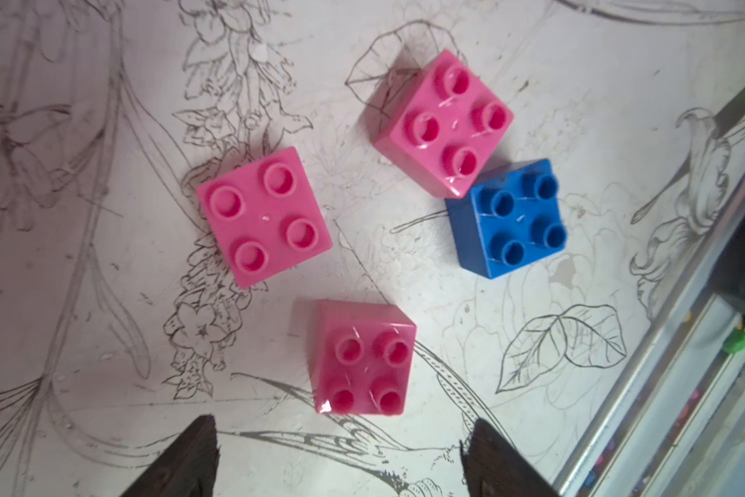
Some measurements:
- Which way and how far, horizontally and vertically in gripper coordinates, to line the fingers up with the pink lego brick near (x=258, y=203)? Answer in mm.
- Go 26 millimetres left and 53 millimetres up.
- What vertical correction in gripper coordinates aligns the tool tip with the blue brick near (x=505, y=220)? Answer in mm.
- You'd move 43 millimetres up.
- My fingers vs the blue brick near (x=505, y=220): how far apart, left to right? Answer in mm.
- 56 millimetres right or so.
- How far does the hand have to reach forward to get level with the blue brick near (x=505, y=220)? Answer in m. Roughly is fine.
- Roughly 0.05 metres ahead of the tips.
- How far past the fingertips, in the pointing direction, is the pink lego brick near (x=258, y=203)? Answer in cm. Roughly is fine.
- About 3 centimetres along the axis.
